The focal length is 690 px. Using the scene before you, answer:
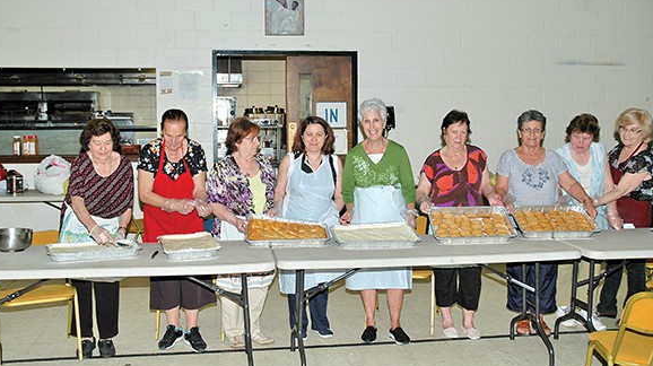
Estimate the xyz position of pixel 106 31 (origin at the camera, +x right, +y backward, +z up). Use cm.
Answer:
(-216, -679, 150)

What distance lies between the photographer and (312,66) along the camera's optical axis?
23.5 feet

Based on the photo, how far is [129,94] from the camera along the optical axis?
296 inches

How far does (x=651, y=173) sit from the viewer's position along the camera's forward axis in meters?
4.44

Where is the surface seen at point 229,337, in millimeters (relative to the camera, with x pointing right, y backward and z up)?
(-596, -4259, -951)

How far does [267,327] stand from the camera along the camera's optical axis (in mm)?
4752

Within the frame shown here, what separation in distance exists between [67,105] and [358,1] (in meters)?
3.58

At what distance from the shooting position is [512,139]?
7416mm

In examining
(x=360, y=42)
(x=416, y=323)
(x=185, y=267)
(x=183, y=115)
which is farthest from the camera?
(x=360, y=42)

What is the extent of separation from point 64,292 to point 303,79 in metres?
3.89

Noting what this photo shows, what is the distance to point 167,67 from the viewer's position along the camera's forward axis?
6895 millimetres

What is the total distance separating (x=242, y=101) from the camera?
9.56m

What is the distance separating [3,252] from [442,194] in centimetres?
249

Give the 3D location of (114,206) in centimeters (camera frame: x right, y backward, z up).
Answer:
(-119, -388, -13)

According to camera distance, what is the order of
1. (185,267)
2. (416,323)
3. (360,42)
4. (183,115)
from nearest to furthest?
(185,267) → (183,115) → (416,323) → (360,42)

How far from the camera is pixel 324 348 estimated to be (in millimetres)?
4242

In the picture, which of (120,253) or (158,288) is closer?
(120,253)

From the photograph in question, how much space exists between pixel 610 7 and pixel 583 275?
3825mm

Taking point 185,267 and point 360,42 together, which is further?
point 360,42

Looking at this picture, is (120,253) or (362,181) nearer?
(120,253)

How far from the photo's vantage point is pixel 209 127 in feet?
23.0

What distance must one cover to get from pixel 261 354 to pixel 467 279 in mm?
1350

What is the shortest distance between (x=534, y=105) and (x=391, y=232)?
422cm
